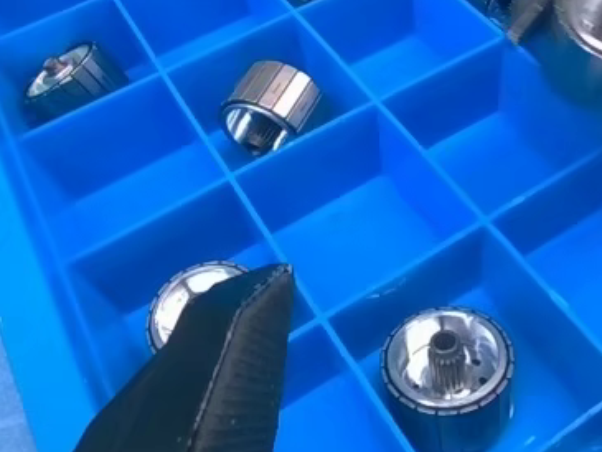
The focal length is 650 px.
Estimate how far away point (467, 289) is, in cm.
19.7
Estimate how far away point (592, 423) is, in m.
0.154
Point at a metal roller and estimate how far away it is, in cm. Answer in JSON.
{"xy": [272, 101], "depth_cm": 21.3}
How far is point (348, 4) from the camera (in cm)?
24.4
